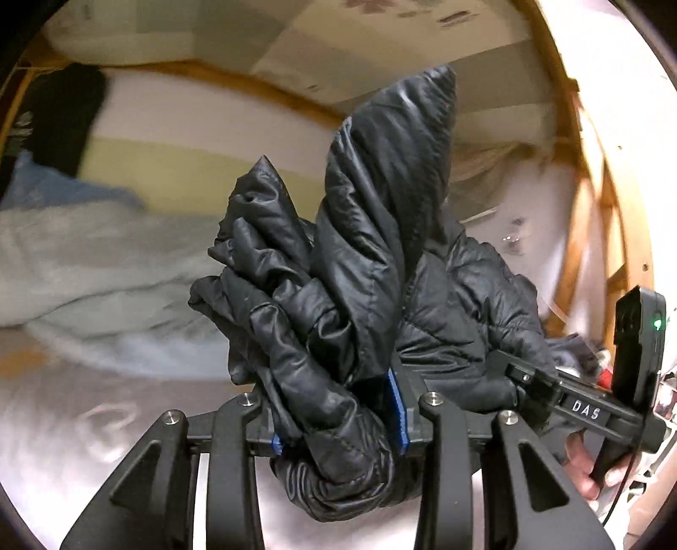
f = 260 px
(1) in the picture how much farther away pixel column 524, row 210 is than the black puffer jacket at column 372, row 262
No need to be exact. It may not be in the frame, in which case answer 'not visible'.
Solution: From the camera, pixel column 524, row 210 is more distant than the black puffer jacket at column 372, row 262 by 74 centimetres.
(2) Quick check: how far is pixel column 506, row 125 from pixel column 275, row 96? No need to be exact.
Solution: distance from pixel column 506, row 125 to pixel column 275, row 96 is roughly 91 centimetres
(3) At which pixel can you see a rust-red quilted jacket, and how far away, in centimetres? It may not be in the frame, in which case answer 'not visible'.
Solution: not visible
